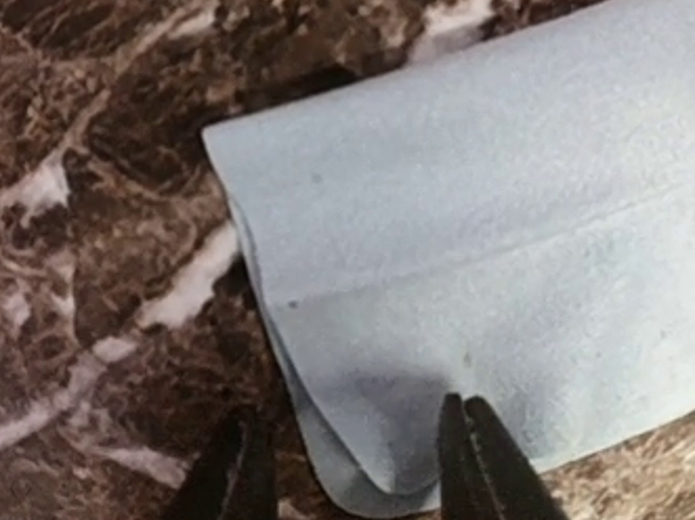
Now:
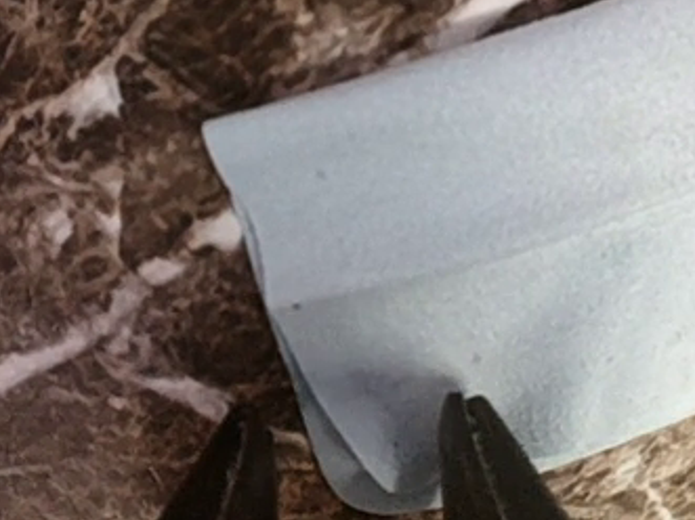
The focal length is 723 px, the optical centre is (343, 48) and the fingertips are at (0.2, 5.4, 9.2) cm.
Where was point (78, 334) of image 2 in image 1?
[41, 408]
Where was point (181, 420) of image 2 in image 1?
[142, 488]
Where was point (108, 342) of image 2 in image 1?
[69, 416]
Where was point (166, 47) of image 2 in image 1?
[108, 140]
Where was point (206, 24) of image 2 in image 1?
[144, 117]
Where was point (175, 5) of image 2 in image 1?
[114, 100]
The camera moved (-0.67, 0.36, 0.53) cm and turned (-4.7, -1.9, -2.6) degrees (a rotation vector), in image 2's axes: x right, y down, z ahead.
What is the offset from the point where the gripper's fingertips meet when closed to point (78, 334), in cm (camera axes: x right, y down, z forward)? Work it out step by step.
Match in image 1: (41, 408)
Lens distortion: too large to triangulate
Estimated depth ~ 9.4 cm
Right of the camera ~ -3.8 cm
Down from the camera ~ 4.1 cm
From the fingertips = (right, down, depth) - fingertips = (-3.8, 4.1, 9.4) - (0.2, 5.4, 9.2) = (-4.0, -1.3, 0.2) cm
If I closed now, would that point be between the fingertips? maybe
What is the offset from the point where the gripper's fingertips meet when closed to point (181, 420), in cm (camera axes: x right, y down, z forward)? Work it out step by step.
Match in image 1: (142, 488)
Lens distortion: too large to triangulate
Estimated depth ~ 9.4 cm
Right of the camera ~ -2.4 cm
Down from the camera ~ 5.4 cm
From the fingertips = (right, down, depth) - fingertips = (-2.4, 5.4, 9.4) - (0.2, 5.4, 9.2) = (-2.6, 0.0, 0.2) cm
If I closed now, would that point be between the fingertips? maybe
